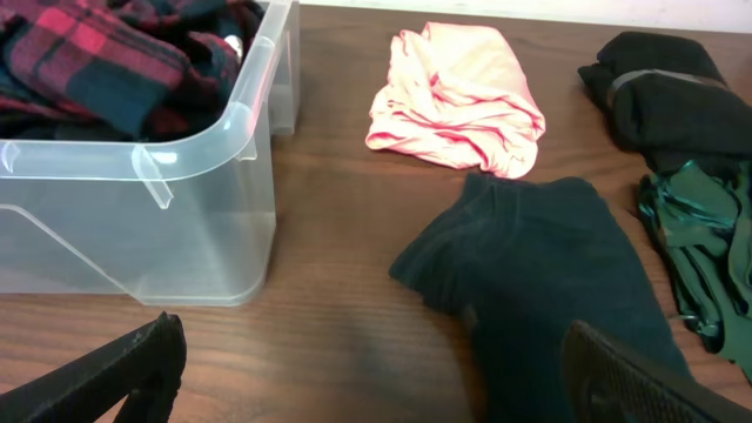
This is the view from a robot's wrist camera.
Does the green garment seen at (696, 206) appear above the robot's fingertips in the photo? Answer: Yes.
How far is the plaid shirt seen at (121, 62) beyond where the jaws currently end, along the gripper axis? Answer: Roughly 0.126 m.
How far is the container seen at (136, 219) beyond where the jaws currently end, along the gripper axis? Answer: Roughly 0.068 m.
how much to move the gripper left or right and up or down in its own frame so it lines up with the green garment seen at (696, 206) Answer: It's 0.215 m to the right and 0.031 m down in the gripper's frame.
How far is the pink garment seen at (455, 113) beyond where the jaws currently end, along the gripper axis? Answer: Roughly 0.257 m.
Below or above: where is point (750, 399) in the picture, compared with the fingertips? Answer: In the picture, point (750, 399) is below the fingertips.
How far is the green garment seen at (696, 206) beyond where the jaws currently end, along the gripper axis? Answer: Roughly 0.160 m.
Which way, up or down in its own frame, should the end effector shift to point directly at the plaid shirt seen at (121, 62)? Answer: To aim directly at the plaid shirt seen at (121, 62), the end effector must shift, in its own frame, up.
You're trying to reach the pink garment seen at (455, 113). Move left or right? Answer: That's right.
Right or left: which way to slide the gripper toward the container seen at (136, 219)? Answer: I'd say left.
